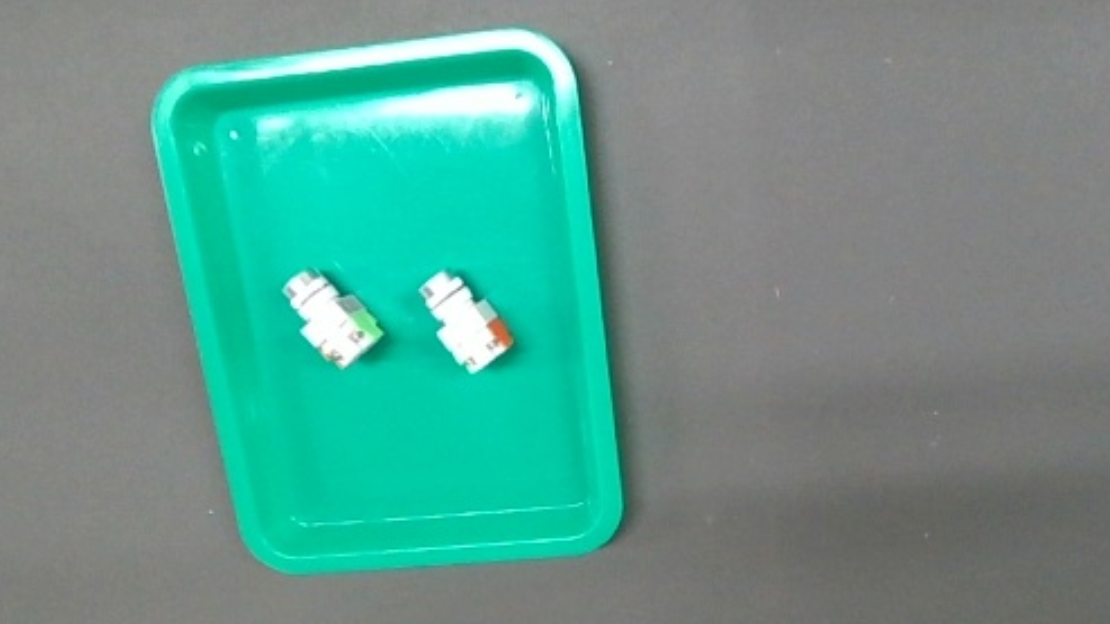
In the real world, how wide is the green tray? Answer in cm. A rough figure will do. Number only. 26
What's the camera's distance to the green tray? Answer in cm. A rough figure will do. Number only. 56
